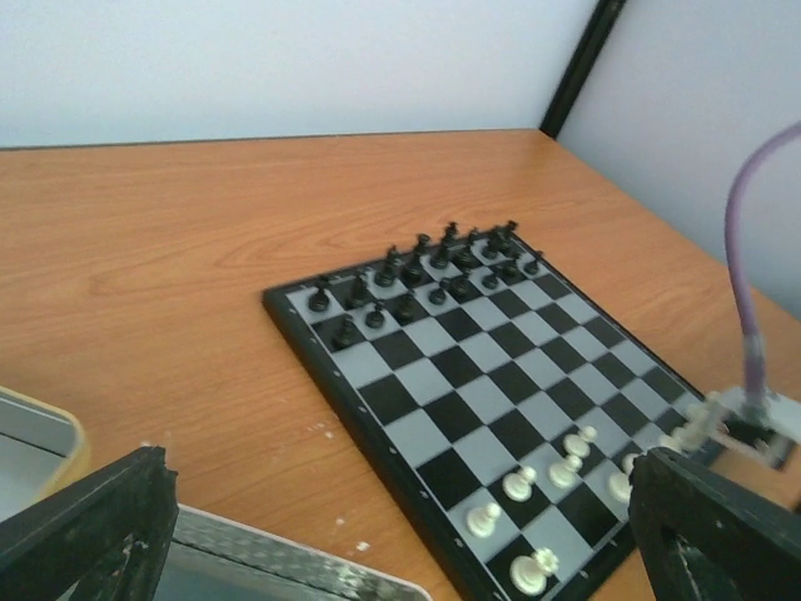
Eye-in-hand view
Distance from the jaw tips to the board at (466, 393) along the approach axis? 21.5cm.
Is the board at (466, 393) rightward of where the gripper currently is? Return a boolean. True
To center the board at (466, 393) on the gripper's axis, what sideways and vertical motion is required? Right by 4.5cm, then down by 13.2cm.
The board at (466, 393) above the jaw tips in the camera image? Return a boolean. True.
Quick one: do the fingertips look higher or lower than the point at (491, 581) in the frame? Higher.
